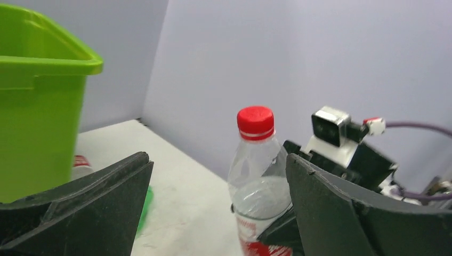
farther from lens, the bin or the bottle at (258, 184) = The bin.
the red cap range from camera = 8 inches.
